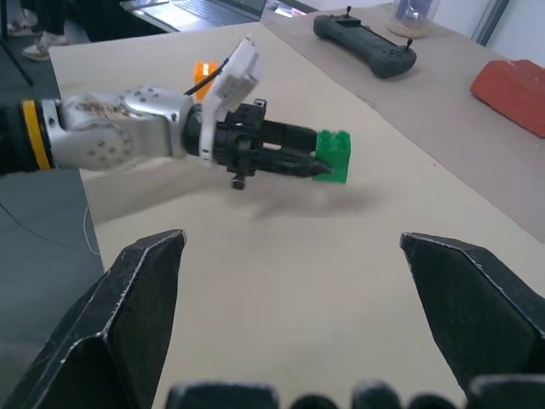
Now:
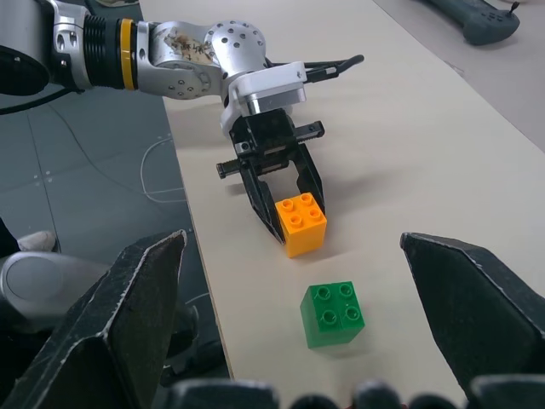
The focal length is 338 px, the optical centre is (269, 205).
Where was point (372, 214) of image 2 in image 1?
[298, 257]
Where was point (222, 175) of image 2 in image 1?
hidden
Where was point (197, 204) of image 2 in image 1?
hidden
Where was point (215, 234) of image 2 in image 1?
hidden
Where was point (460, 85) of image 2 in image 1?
[372, 117]
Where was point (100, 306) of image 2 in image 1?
on the gripper
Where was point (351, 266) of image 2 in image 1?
[280, 316]
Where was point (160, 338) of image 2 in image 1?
on the gripper
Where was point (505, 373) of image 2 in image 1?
on the gripper
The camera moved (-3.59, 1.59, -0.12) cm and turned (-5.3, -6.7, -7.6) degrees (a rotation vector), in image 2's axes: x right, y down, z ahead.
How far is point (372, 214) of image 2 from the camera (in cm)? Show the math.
Match in image 1: (298, 257)
Lens distortion: small
Without the rotation = (298, 257) rotated by (5.3, 6.7, 7.6) degrees = (333, 232)
Disparity in x = 333 - 372 = -39 px
Pixels from centre = 333 - 269 = 64 px
Depth = (focal length * move right - pixels from centre * move ahead) / disparity = (338 * (-3.59) - 64 * (-0.12)) / (-39) = (-1213.42 - (-7.68)) / (-39) = -1205.74 / (-39) = 30.9 cm
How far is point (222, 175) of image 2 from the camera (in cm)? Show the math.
Match in image 1: hidden, so can't triangulate
Depth by eye: about 29.6 cm
